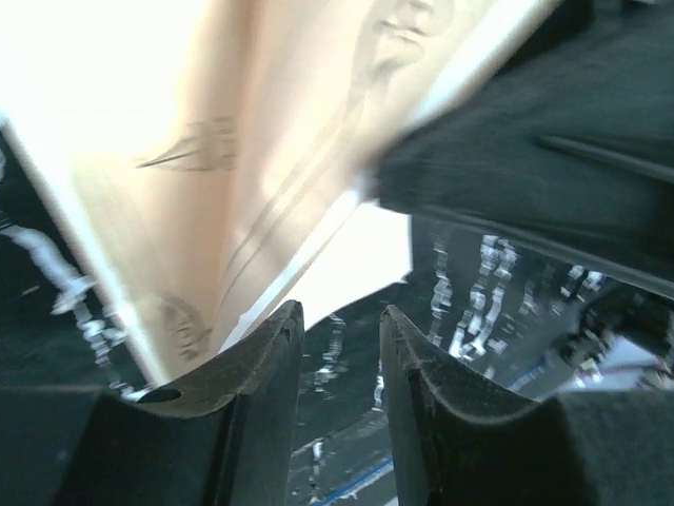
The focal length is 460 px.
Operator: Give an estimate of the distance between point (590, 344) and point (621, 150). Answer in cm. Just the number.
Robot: 45.4
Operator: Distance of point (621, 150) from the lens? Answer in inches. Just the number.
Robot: 3.5
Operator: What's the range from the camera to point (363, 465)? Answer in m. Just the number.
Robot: 0.313
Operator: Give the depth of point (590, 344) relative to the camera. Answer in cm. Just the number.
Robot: 47.3
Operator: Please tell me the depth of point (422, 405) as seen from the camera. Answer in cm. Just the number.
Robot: 7.1
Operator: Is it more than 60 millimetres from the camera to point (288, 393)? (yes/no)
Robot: Yes.
